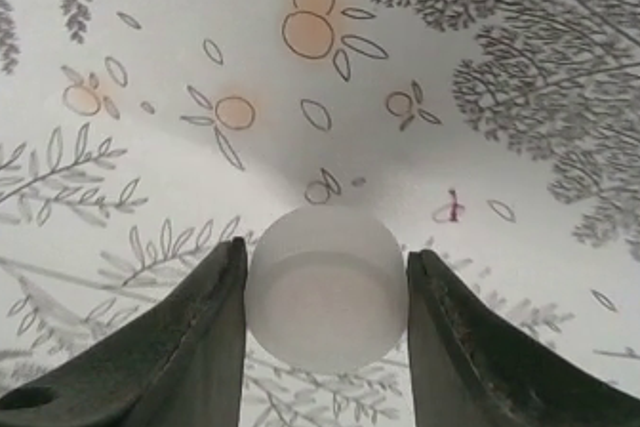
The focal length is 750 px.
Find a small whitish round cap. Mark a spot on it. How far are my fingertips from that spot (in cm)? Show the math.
Where the fingertips would meet: at (328, 261), depth ≈ 14.9 cm
Small whitish round cap: at (326, 292), depth ≈ 13.6 cm
Ahead = object depth - fingertip depth = 13.6 - 14.9 = -1.3 cm
Right of the fingertips ≈ 0.0 cm
Down from the fingertips ≈ 0.4 cm
Straight-line distance = sqrt(ahead^2 + right^2 + down^2) = sqrt((-1.3)^2 + 0.0^2 + 0.4^2) = 1.4 cm
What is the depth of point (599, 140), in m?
0.163
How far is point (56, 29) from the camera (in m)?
0.158
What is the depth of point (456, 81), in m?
0.159
